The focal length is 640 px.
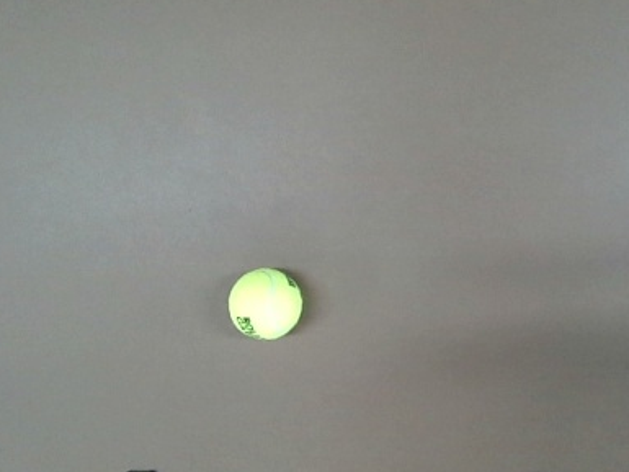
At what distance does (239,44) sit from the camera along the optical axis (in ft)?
2.095

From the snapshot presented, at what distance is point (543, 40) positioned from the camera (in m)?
0.610

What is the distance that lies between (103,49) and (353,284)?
1.099 feet

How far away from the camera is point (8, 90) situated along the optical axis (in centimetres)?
66.2

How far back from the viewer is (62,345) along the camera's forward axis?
0.666 m

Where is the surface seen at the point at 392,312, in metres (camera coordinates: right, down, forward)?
(0.080, 0.078, 0.633)

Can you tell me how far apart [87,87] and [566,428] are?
591 millimetres

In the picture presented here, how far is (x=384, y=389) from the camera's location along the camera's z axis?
2.088 ft

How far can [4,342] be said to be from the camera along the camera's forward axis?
0.672 metres

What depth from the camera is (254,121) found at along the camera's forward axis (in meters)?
0.640

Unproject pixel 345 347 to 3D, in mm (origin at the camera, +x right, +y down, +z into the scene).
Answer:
(32, 113, 639)

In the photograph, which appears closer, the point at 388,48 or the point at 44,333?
the point at 388,48

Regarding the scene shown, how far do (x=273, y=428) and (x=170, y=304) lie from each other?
0.164m

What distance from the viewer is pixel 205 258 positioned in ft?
2.130

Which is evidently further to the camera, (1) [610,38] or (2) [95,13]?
(2) [95,13]

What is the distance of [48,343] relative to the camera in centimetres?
66.8

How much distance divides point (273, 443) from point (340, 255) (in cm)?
20.6

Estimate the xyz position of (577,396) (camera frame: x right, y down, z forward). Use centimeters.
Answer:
(27.0, 16.5, 61.7)

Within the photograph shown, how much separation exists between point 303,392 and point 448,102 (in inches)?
12.85

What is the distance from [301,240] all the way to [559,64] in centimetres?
30.9
